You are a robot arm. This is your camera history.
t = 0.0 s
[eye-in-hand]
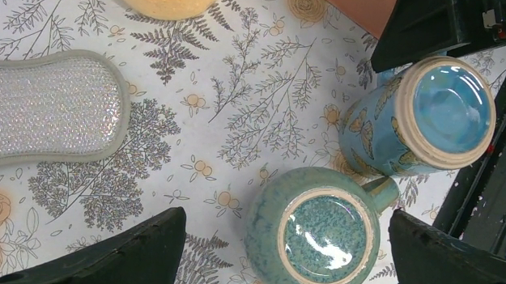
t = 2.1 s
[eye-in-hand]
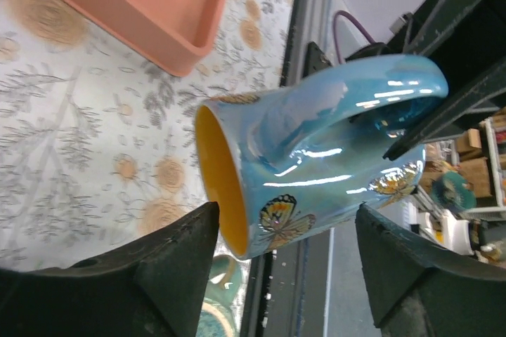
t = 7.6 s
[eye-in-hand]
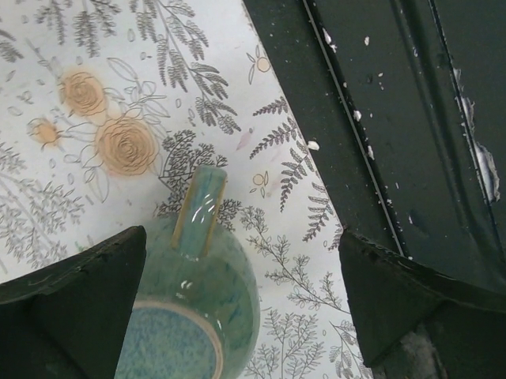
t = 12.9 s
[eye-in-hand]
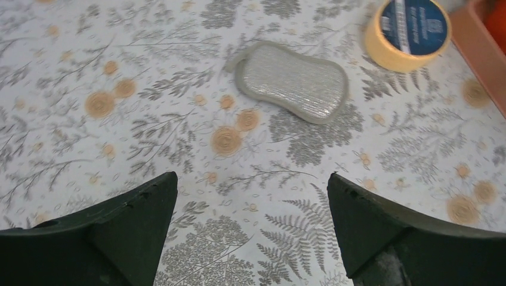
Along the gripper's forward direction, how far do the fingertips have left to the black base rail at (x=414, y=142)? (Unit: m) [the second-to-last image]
about 0.084 m

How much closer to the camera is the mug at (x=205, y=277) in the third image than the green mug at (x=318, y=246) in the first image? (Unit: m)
0.075 m

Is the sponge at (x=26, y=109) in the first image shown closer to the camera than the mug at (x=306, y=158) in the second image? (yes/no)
no

